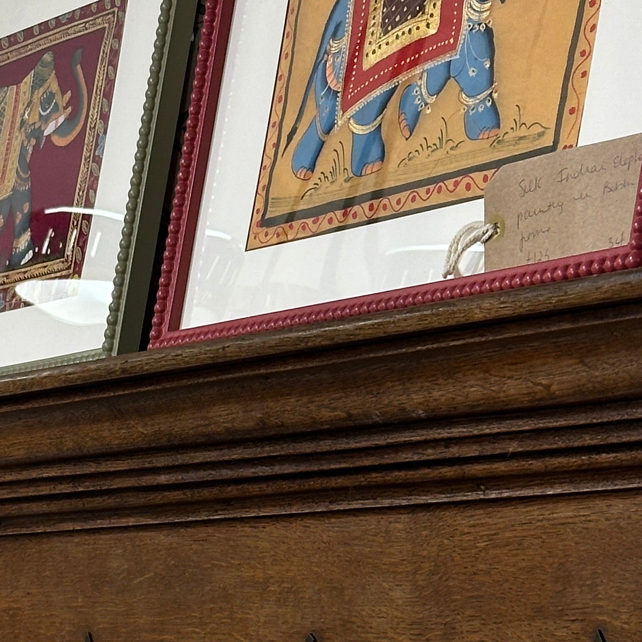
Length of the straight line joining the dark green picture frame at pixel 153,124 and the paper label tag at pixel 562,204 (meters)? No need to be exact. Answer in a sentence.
The straight-line distance between the dark green picture frame at pixel 153,124 and the paper label tag at pixel 562,204 is 0.35 m.
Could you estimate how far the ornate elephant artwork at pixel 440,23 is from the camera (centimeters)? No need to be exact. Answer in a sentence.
The depth of the ornate elephant artwork at pixel 440,23 is 158 cm.
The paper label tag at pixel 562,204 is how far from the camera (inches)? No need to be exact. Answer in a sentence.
The paper label tag at pixel 562,204 lies at roughly 58 in from the camera.
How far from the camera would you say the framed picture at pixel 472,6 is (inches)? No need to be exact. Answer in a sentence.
In camera coordinates, the framed picture at pixel 472,6 has a depth of 61 in.
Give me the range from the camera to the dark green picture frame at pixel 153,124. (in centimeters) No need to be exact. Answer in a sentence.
The dark green picture frame at pixel 153,124 sits 177 cm from the camera.
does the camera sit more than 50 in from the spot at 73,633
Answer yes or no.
yes
